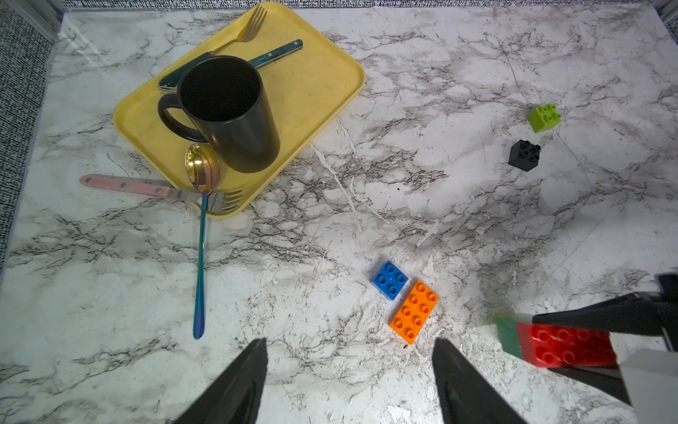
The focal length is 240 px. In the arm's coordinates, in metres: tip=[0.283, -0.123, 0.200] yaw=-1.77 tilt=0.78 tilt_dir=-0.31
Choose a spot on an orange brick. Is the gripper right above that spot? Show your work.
Orange brick: pixel (414, 312)
Where the gripper would land: (329, 315)
Gap right in the image ~ 0.098 m
Gap up in the image ~ 0.004 m
Image right, in the arm's axes = (cos(yaw), sin(yaw)) = (cos(-1.77), sin(-1.77)) = (-0.198, -0.980)
Image up, in the arm's axes = (-sin(yaw), cos(yaw)) = (0.980, -0.198)
Move = gap right * image right + gap up * image up = 0.098 * (-0.198, -0.980) + 0.004 * (0.980, -0.198) = (-0.015, -0.097) m
Goal = tip + move = (0.283, -0.123) + (-0.015, -0.097) = (0.268, -0.220) m
Length of the move = sqrt((-0.015)**2 + (-0.097)**2) = 0.098 m
Lined up (within 0.02 m)? 0.098 >= 0.02, so no
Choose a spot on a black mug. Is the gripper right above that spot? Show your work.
Black mug: pixel (227, 110)
Where the gripper would land: (329, 315)
Gap right in the image ~ -0.132 m
Gap up in the image ~ 0.224 m
Image right, in the arm's axes = (cos(yaw), sin(yaw)) = (cos(-1.77), sin(-1.77)) = (-0.198, -0.980)
Image up, in the arm's axes = (-sin(yaw), cos(yaw)) = (0.980, -0.198)
Move = gap right * image right + gap up * image up = -0.132 * (-0.198, -0.980) + 0.224 * (0.980, -0.198) = (0.246, 0.085) m
Goal = tip + move = (0.283, -0.123) + (0.246, 0.085) = (0.529, -0.038) m
Length of the move = sqrt(0.246**2 + 0.085**2) = 0.260 m
Lined up (within 0.02 m)? 0.260 >= 0.02, so no
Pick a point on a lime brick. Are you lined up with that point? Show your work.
Lime brick: pixel (545, 117)
Where the gripper would land: (329, 315)
Gap right in the image ~ 0.320 m
Gap up in the image ~ 0.260 m
Image right, in the arm's axes = (cos(yaw), sin(yaw)) = (cos(-1.77), sin(-1.77)) = (-0.198, -0.980)
Image up, in the arm's axes = (-sin(yaw), cos(yaw)) = (0.980, -0.198)
Move = gap right * image right + gap up * image up = 0.320 * (-0.198, -0.980) + 0.260 * (0.980, -0.198) = (0.191, -0.365) m
Goal = tip + move = (0.283, -0.123) + (0.191, -0.365) = (0.474, -0.488) m
Length of the move = sqrt(0.191**2 + (-0.365)**2) = 0.412 m
Lined up (within 0.02 m)? 0.412 >= 0.02, so no
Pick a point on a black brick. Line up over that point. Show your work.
Black brick: pixel (524, 154)
Where the gripper would land: (329, 315)
Gap right in the image ~ 0.271 m
Gap up in the image ~ 0.199 m
Image right, in the arm's axes = (cos(yaw), sin(yaw)) = (cos(-1.77), sin(-1.77)) = (-0.198, -0.980)
Image up, in the arm's axes = (-sin(yaw), cos(yaw)) = (0.980, -0.198)
Move = gap right * image right + gap up * image up = 0.271 * (-0.198, -0.980) + 0.199 * (0.980, -0.198) = (0.141, -0.305) m
Goal = tip + move = (0.283, -0.123) + (0.141, -0.305) = (0.424, -0.428) m
Length of the move = sqrt(0.141**2 + (-0.305)**2) = 0.336 m
Lined up before moving (within 0.02 m)? 0.336 >= 0.02, so no
